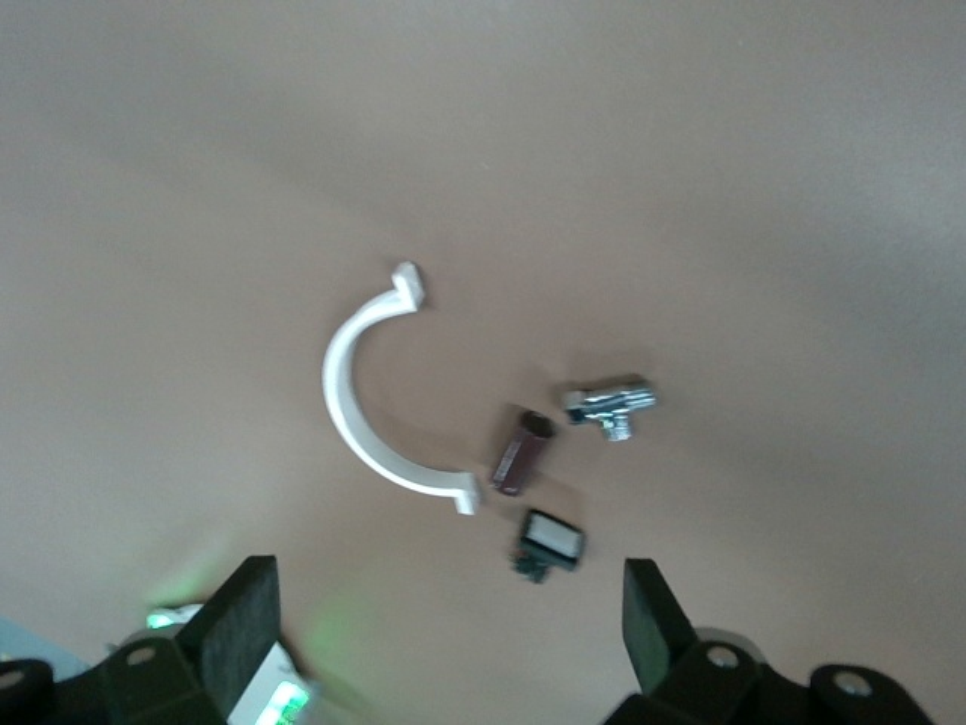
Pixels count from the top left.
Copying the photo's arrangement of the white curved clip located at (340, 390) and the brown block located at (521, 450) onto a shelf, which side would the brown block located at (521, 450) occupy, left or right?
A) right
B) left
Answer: A
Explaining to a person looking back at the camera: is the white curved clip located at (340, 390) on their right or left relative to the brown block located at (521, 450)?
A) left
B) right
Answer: B
